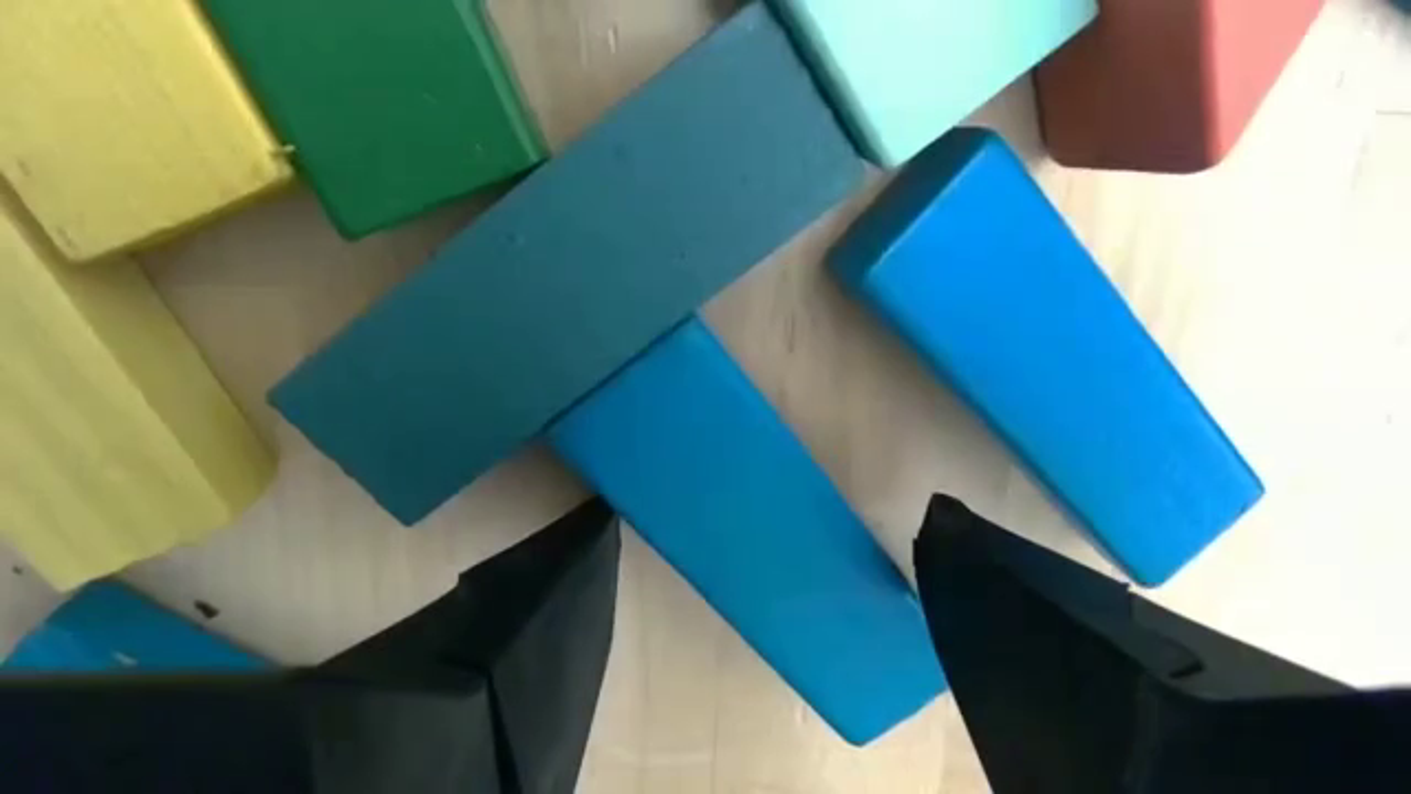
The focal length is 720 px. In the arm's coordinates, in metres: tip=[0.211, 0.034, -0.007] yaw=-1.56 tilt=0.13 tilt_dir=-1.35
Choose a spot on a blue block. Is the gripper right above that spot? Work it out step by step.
Blue block: pixel (739, 530)
Spot straight below the gripper: (778, 522)
Error right in the image ≈ -0.007 m
Error up in the image ≈ 0.004 m
Image right, in the arm's axes = (cos(yaw), sin(yaw)) = (cos(-1.56), sin(-1.56)) = (0.011, -1.000)
Image up, in the arm's axes = (-sin(yaw), cos(yaw)) = (1.000, 0.011)
Move = error right · image right + error up · image up = -0.007 · (0.011, -1.000) + 0.004 · (1.000, 0.011) = (0.004, 0.007) m
Goal = tip + move = (0.211, 0.034) + (0.004, 0.007) = (0.215, 0.041) m
Length of the move = √(0.004² + 0.007²) = 0.008 m
Lined up (within 0.02 m)? 0.008 < 0.02, so yes
